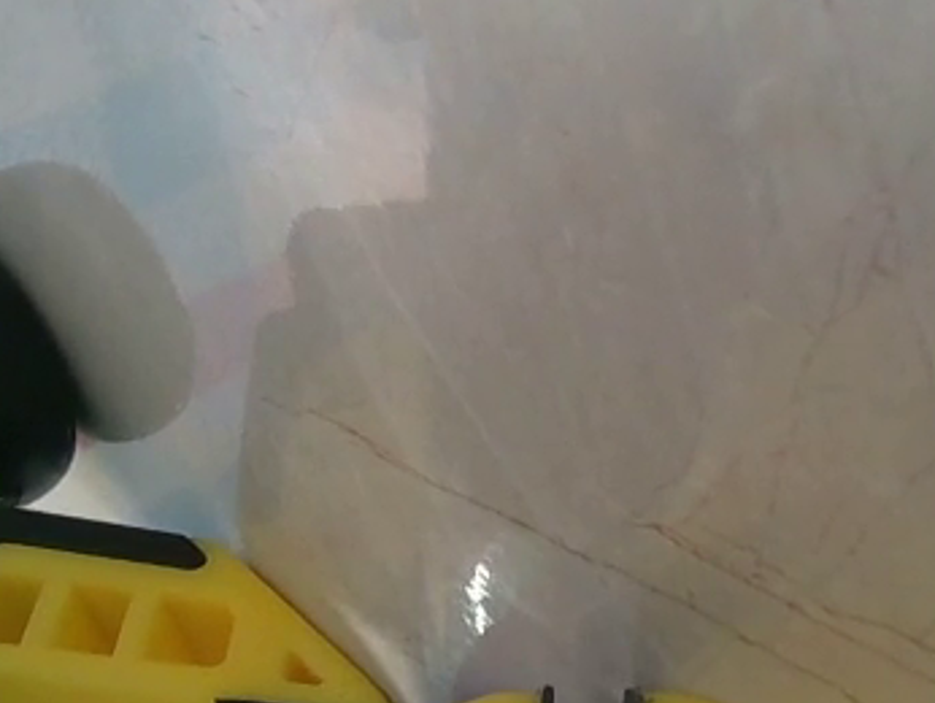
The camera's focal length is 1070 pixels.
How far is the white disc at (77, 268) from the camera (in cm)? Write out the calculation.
Actual size ≈ 3.8 cm
Edge pixels: (16, 166), (169, 421)
Size in the image = √((169 - 16)² + (421 - 166)²) = 297 px
Depth = focal length · actual size / size in the image = 1070 · 3.8 / 297 = 13.7 cm
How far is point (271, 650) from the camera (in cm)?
13.4
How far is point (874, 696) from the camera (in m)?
0.072
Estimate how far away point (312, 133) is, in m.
0.085
